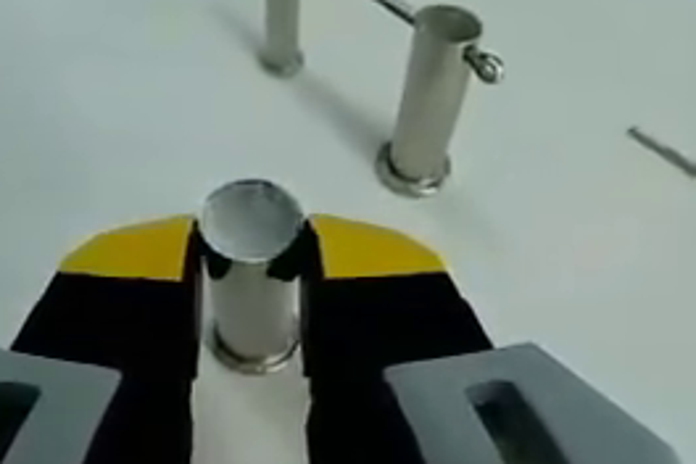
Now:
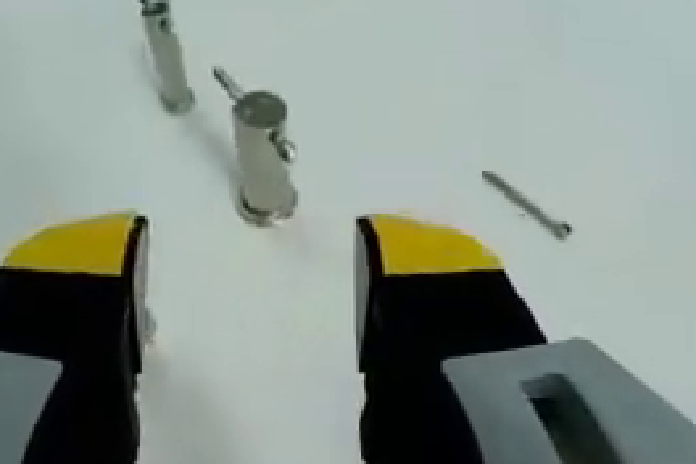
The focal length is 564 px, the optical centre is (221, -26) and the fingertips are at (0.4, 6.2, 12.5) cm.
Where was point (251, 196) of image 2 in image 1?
[400, 157]
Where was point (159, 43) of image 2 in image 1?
out of view
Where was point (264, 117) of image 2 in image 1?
[456, 31]
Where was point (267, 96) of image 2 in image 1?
[454, 10]
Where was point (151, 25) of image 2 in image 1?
out of view
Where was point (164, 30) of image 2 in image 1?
out of view
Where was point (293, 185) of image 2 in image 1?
[445, 151]
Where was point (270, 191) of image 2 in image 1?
[423, 152]
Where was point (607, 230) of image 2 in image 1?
out of view
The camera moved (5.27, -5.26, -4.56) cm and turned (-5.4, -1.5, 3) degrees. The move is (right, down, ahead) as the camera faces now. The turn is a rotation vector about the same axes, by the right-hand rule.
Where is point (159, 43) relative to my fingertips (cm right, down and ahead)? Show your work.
In image 1: out of view, so can't triangulate
Depth ≈ 25.0 cm
Right of the camera = (x - centre x) * depth / focal length = (159 - 221) * 25.0 / 564 = -2.7 cm
Down from the camera = (y - centre y) * depth / focal length = (43 - (-26)) * 25.0 / 564 = 3.1 cm
Offset = (right, down, depth) - fingertips = (-2.7, 3.1, 25.0) - (0.4, 6.2, 12.5) = (-3.1, -3.1, 12.5) cm
Would closing now pinch that exact spot? no
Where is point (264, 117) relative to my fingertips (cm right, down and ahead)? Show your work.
In image 1: (456, 31)
Lens distortion: large, but it mostly cancels out here
Without the rotation = (456, 31) rotated by (5.4, 1.5, -3) degrees = (474, -35)
Parallax in x = 474 - 264 = 210 px
Pixels from centre = 474 - 221 = 253 px
Depth = (focal length * move right - pixels from centre * move ahead) / parallax = (564 * 5.27 - 253 * (-4.56)) / 210 = (2972.28 - (-1153.68)) / 210 = 4125.96 / 210 = 19.6 cm
Right of the camera = (x - centre x) * depth / focal length = (264 - 221) * 19.6 / 564 = 1.5 cm
Down from the camera = (y - centre y) * depth / focal length = (117 - (-26)) * 19.6 / 564 = 5.0 cm
Offset = (right, down, depth) - fingertips = (1.5, 5.0, 19.6) - (0.4, 6.2, 12.5) = (1.1, -1.2, 7.1) cm
Would closing now pinch that exact spot? no
